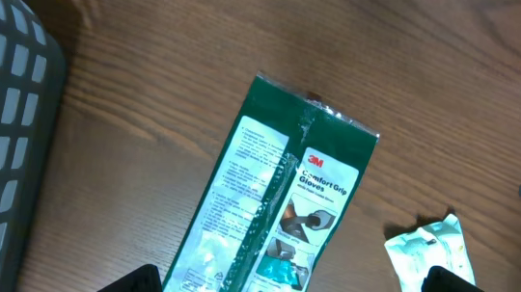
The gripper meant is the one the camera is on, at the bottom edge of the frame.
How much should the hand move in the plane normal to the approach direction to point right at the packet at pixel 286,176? 0.3 centimeters left / 6.6 centimeters down
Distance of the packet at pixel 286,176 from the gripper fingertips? about 21.3 centimeters
